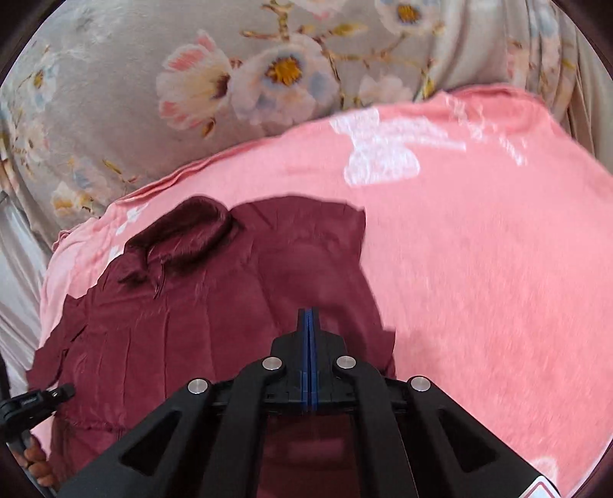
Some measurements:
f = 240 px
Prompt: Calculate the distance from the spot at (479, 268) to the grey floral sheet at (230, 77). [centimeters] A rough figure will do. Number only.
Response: 48

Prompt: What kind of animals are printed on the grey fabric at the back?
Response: None, it's printed with flowers

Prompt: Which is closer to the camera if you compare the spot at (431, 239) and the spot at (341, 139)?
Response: spot at (431, 239)

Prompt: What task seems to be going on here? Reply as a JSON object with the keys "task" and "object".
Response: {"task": "folding or arranging clothing", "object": "jacket"}

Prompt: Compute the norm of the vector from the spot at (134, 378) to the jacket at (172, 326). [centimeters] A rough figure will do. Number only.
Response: 8

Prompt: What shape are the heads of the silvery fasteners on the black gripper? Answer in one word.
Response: Round

